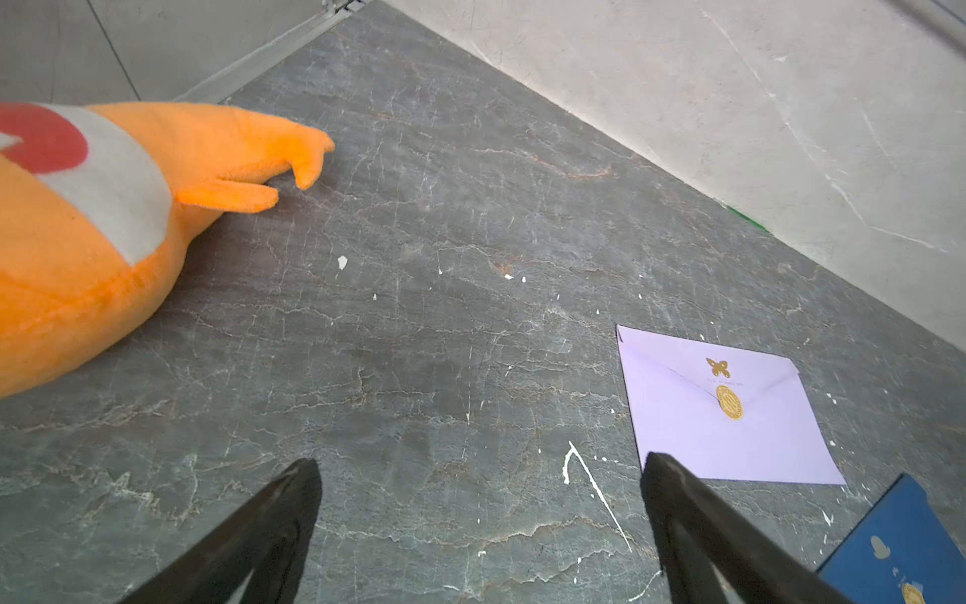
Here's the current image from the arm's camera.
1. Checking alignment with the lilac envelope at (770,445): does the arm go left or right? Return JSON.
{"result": "right"}
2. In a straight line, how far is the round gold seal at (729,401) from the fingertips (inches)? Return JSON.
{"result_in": 12.1}
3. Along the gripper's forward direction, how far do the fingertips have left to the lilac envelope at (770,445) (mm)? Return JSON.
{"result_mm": 143}
